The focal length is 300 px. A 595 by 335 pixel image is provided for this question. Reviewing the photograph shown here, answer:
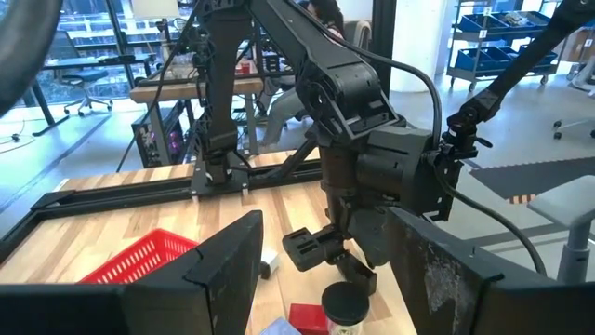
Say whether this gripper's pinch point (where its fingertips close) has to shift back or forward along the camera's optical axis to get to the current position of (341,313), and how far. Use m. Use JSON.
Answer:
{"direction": "forward", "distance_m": 0.168}

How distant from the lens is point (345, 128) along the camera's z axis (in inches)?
11.02

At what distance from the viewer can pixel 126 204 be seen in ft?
2.078

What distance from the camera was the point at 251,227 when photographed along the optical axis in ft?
0.288

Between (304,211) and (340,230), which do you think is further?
(304,211)

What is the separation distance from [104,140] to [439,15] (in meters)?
4.223

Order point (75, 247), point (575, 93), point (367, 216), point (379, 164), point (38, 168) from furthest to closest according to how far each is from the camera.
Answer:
point (575, 93)
point (38, 168)
point (75, 247)
point (367, 216)
point (379, 164)

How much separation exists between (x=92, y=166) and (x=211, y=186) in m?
2.863

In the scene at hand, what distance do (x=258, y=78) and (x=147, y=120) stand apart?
3.177 feet

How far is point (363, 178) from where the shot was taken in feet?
0.964

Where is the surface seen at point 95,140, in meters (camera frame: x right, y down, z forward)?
(-2.394, -0.356, 3.498)

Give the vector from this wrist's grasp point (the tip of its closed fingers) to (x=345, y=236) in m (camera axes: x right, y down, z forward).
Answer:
(0.045, 0.060, 0.251)

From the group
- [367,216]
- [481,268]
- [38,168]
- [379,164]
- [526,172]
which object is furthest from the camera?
[38,168]

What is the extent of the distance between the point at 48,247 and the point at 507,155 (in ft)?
9.984

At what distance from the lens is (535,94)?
4.151 m

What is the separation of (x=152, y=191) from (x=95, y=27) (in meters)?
4.484

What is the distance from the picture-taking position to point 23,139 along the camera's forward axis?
3.560 metres

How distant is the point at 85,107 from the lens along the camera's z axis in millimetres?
4433

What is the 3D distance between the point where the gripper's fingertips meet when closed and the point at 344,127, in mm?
183

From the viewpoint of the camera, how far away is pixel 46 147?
3.352m

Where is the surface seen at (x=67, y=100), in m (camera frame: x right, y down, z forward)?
(-3.362, -1.005, 4.313)

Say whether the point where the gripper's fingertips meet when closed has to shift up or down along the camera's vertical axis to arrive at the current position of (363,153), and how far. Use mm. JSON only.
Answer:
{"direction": "up", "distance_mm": 36}

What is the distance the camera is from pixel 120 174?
0.773m

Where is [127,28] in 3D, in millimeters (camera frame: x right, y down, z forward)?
(-2170, -1794, 3768)

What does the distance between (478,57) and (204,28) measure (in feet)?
13.802

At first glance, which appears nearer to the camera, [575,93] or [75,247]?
[75,247]

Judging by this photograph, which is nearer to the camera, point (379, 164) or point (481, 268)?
point (481, 268)
